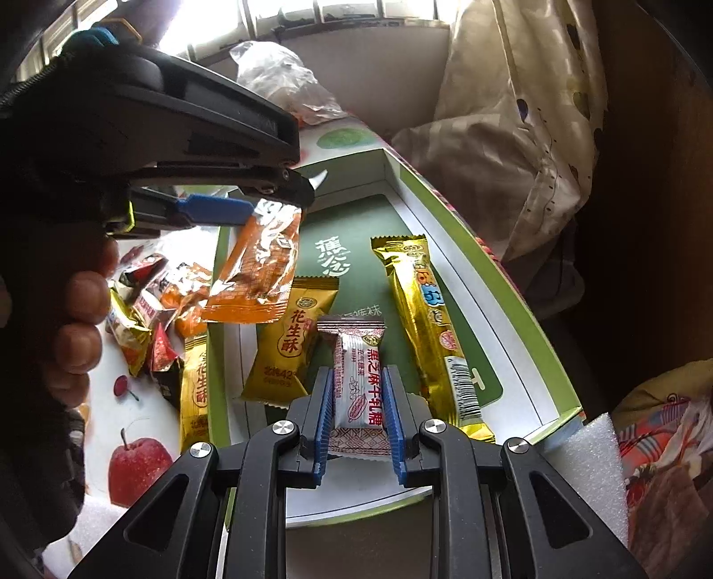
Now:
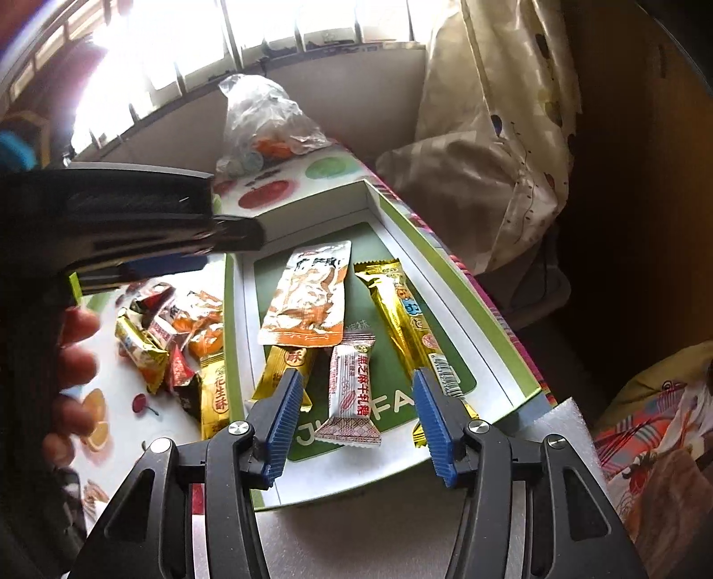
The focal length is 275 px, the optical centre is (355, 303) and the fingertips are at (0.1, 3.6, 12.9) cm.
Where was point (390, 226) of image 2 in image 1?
[410, 200]
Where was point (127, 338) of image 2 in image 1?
[112, 313]
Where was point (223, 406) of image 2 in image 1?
[203, 399]
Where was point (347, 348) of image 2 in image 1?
[353, 339]
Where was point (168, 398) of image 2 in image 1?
[148, 383]
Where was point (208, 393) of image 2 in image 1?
[189, 381]
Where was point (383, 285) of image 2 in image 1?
[402, 266]
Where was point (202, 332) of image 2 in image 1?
[190, 309]
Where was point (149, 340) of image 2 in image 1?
[133, 316]
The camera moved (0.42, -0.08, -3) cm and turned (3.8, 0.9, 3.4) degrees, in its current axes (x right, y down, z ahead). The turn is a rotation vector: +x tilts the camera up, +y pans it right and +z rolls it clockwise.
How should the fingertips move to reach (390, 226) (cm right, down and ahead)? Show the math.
In image 1: (410, 200)
Lens distortion: small
With the camera's turn undone = (410, 200) rotated by (-3.8, -0.9, -3.4) degrees = (399, 218)
Disparity in x = 399 - 390 = 9 px, too small to triangulate
Depth ≈ 23.7 cm
Right of the camera ≈ 3.1 cm
Down from the camera ≈ -6.9 cm
From the fingertips = (right, down, depth) - fingertips = (3.1, -6.9, 23.7) - (0.1, 3.6, 12.9) = (3.0, -10.5, 10.8) cm
If I closed now, would that point be between the fingertips? no
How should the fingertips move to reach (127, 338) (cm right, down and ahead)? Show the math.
In image 1: (112, 313)
Lens distortion: too large to triangulate
Depth ≈ 18.9 cm
Right of the camera ≈ -21.3 cm
Down from the camera ≈ 3.3 cm
From the fingertips = (right, down, depth) - fingertips = (-21.3, 3.3, 18.9) - (0.1, 3.6, 12.9) = (-21.4, -0.3, 6.0) cm
If I closed now, would that point be between the fingertips? no
